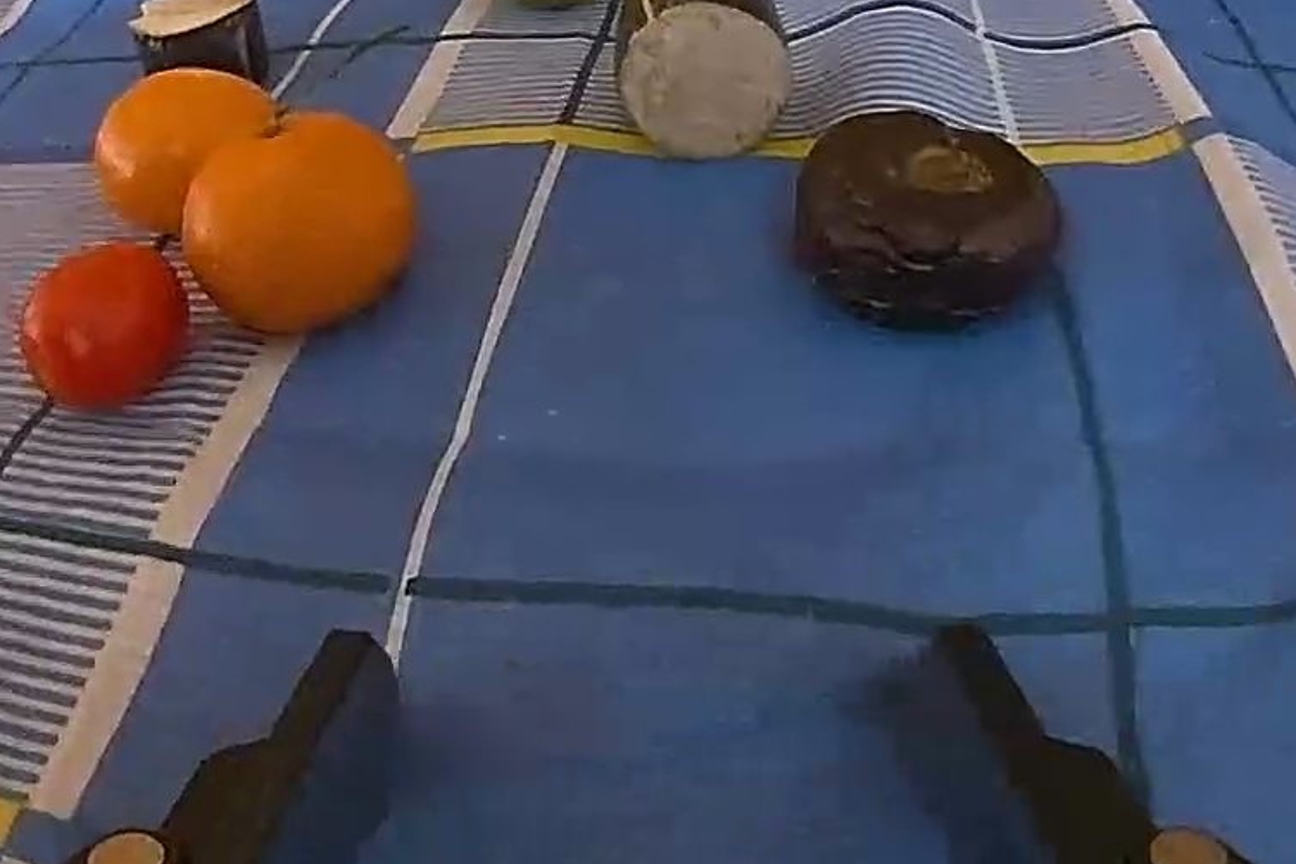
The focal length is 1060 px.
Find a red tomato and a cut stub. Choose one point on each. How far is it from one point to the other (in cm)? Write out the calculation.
Red tomato: at (104, 323), depth ~ 15.5 cm
Cut stub: at (698, 28), depth ~ 18.8 cm
Gap across the image ~ 11.1 cm
Depth gap = 18.8 - 15.5 = 3.3 cm
Straight-line distance = sqrt(gap across the image**2 + depth gap**2) = sqrt(11.1**2 + 3.3**2) = 11.6 cm
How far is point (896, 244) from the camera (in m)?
0.156
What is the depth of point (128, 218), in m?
0.191
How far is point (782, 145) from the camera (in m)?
0.204
